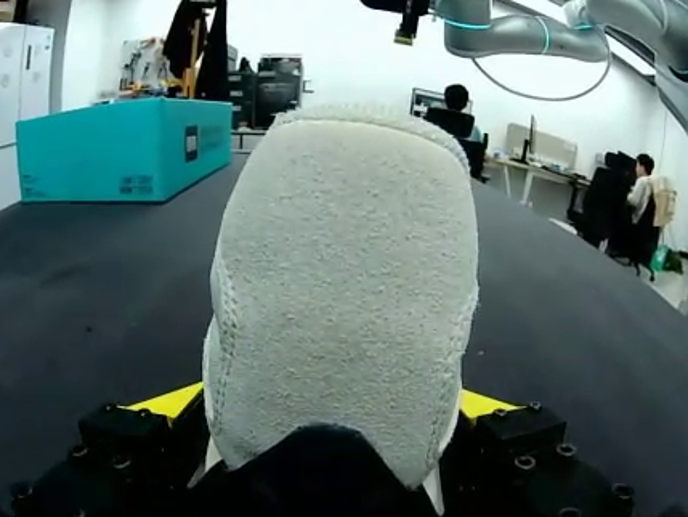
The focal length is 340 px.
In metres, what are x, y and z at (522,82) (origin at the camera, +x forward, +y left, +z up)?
(2.813, -1.863, 1.802)

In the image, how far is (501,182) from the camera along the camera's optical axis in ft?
9.530

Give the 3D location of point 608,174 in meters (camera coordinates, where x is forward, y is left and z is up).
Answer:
(2.235, -2.331, 0.732)

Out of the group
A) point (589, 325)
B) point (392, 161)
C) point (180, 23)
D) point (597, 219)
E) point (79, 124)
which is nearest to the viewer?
point (392, 161)

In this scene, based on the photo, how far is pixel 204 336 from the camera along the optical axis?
176 mm

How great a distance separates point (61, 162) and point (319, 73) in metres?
2.855

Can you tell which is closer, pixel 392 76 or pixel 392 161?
pixel 392 161

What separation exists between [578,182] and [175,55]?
3736 mm

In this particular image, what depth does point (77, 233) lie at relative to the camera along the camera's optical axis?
28.1 centimetres

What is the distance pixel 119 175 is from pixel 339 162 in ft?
1.453

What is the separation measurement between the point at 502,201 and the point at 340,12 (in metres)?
2.868

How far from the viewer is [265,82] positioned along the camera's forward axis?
241.2cm

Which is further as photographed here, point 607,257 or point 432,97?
point 432,97

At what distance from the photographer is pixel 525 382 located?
0.165m

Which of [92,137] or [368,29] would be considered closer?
[92,137]

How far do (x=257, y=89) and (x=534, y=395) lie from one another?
2795 mm

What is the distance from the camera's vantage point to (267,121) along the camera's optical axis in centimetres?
253.0

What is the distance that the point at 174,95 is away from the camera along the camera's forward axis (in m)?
2.393

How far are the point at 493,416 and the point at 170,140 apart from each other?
1.523 feet

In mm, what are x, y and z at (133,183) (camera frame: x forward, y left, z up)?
(380, 277, 100)

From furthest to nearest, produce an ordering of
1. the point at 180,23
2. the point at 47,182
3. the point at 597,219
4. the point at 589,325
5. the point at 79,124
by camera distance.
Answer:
the point at 597,219, the point at 180,23, the point at 47,182, the point at 79,124, the point at 589,325

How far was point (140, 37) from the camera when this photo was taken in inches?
95.26

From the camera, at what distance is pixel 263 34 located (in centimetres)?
255.6
